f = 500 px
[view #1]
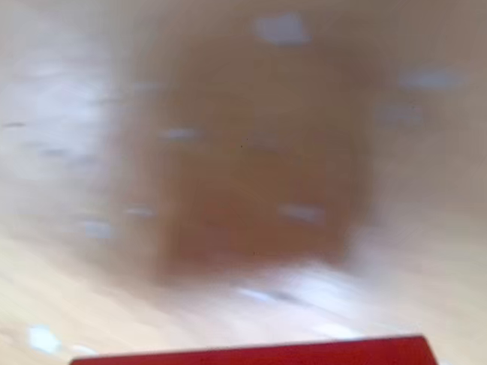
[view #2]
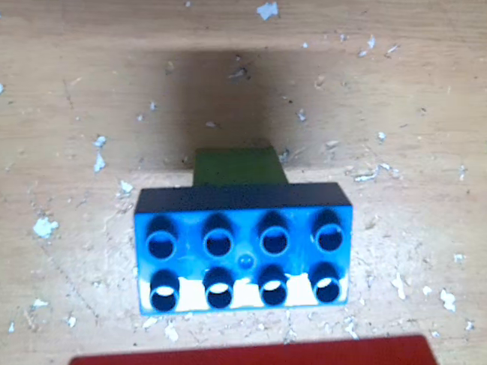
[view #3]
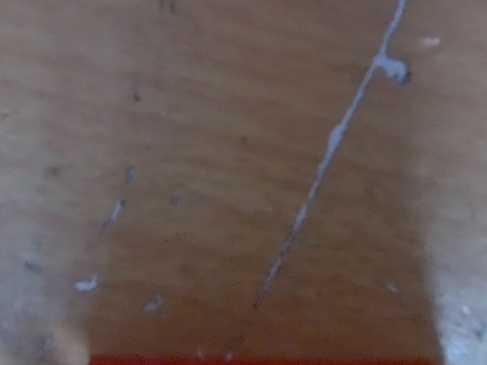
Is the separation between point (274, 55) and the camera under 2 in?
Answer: no
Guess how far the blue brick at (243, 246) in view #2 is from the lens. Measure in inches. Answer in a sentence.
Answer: It's roughly 5.7 in from the lens.
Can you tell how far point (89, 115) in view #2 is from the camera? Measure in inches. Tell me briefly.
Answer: 7.3 in from the camera.
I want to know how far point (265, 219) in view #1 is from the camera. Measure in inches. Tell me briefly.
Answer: Estimated at 4.7 in.
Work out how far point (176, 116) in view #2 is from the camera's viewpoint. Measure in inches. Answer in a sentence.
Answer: The camera is 7.4 in from point (176, 116) in view #2.
